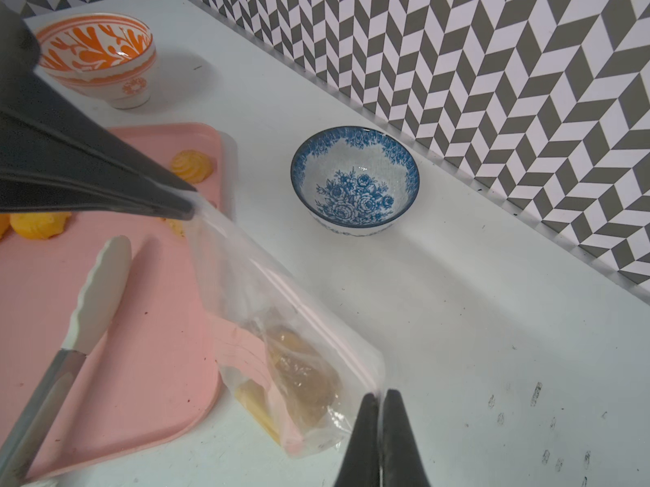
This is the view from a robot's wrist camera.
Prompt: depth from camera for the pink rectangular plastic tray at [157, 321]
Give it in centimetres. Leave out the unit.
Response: 25.0

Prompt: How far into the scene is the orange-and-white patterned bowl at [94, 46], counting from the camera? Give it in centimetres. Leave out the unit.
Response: 42.0

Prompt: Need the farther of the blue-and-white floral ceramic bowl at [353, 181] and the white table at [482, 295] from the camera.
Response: blue-and-white floral ceramic bowl

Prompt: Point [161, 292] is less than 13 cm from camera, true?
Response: no

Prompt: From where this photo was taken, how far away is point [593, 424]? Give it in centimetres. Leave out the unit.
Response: 20.7

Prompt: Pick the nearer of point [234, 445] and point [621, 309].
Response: point [234, 445]

